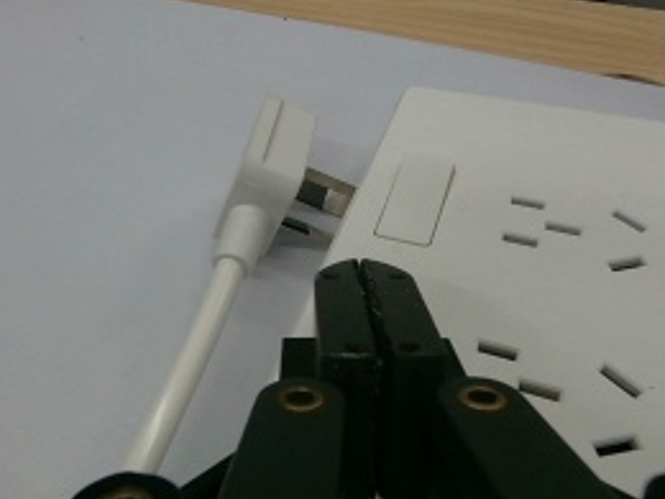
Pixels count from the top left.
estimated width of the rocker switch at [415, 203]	1.4 cm
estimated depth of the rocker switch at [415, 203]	14.0 cm
